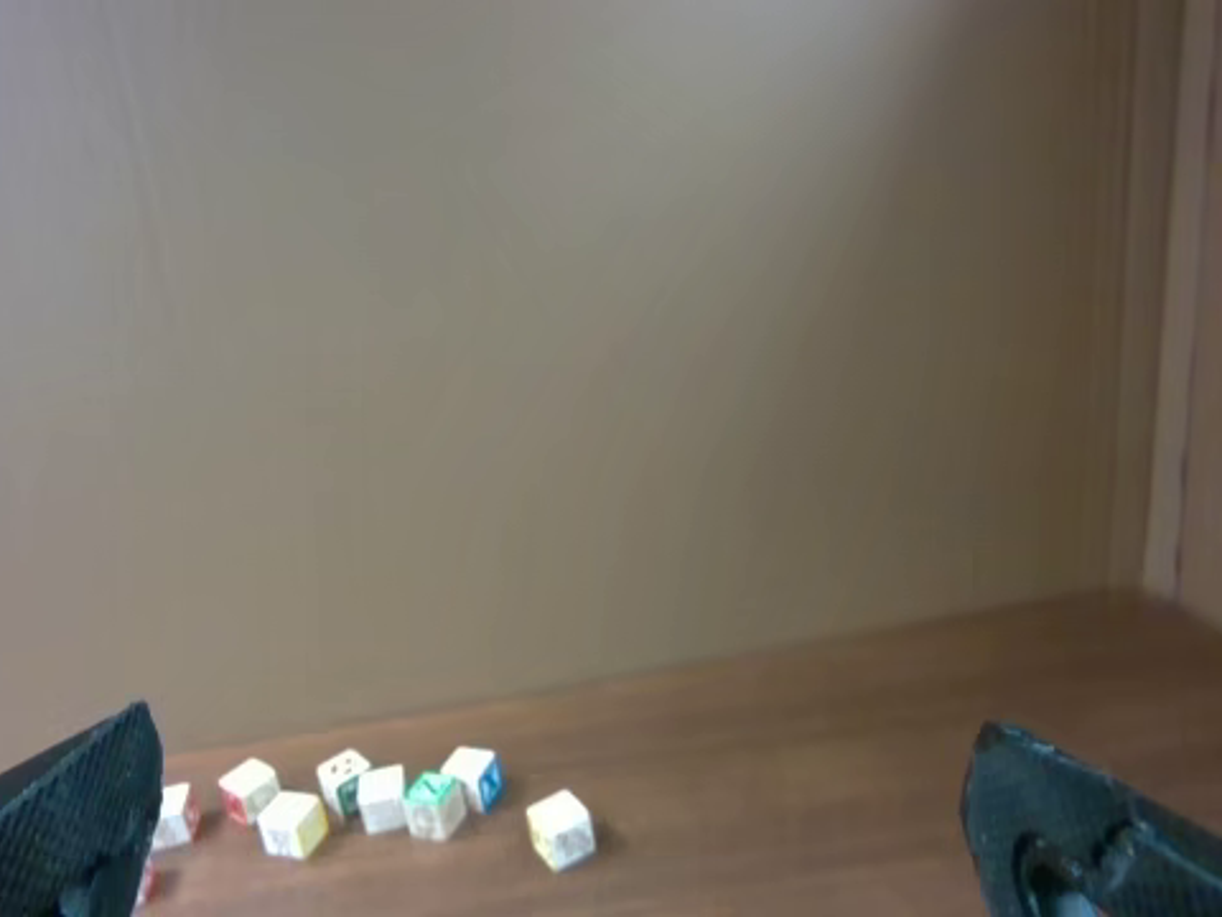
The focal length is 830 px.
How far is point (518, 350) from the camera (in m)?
0.625
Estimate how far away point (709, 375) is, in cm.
64.3
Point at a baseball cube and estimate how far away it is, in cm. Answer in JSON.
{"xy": [558, 816], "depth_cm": 51.0}
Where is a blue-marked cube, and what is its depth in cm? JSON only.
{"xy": [474, 767], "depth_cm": 57.1}
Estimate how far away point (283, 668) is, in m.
0.683
